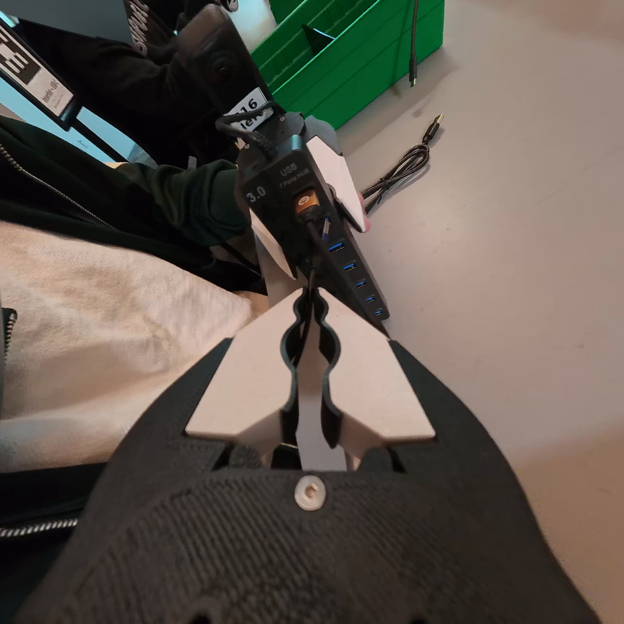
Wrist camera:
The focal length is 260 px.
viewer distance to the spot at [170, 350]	26.7 cm
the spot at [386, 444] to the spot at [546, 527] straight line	18.9 cm
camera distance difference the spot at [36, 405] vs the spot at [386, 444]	10.8 cm
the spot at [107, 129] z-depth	347.0 cm
